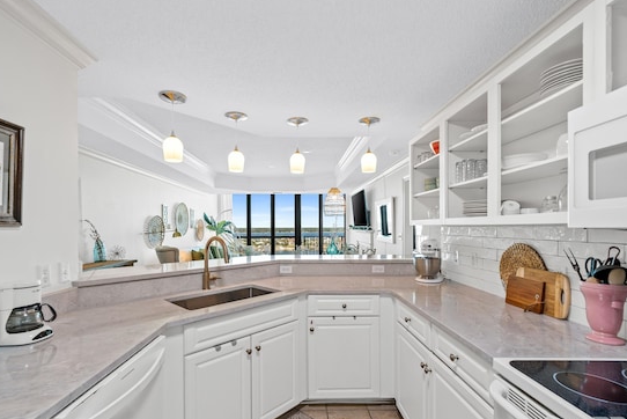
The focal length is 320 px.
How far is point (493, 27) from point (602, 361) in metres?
1.43

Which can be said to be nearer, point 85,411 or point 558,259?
point 85,411

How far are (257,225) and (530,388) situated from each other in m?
8.68

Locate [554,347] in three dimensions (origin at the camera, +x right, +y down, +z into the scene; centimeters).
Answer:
(93, 54, 125)

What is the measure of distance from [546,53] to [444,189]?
95cm

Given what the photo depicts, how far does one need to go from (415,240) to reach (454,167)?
66.4 inches

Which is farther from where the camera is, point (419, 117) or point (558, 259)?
point (419, 117)

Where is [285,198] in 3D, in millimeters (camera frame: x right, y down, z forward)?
(-852, -307, 9324)

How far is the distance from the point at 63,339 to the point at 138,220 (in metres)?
3.91

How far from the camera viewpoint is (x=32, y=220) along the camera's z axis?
1.45m

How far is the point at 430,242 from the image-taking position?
8.61ft

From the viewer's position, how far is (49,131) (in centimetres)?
155

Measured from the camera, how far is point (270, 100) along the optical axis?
2.27m

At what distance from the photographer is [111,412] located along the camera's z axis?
1012mm

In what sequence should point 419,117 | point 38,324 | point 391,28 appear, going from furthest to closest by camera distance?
point 419,117, point 391,28, point 38,324

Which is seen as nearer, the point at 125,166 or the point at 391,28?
the point at 391,28

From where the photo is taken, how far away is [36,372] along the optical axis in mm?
958

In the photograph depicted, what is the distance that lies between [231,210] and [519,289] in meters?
8.18

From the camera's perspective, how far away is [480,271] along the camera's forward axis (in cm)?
231

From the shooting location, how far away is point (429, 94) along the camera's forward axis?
2226 millimetres

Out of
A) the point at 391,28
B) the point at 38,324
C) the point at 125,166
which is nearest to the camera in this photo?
the point at 38,324

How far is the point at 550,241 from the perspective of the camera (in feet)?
5.69

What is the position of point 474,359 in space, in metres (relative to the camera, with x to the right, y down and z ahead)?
(0.66, 0.62, 1.31)
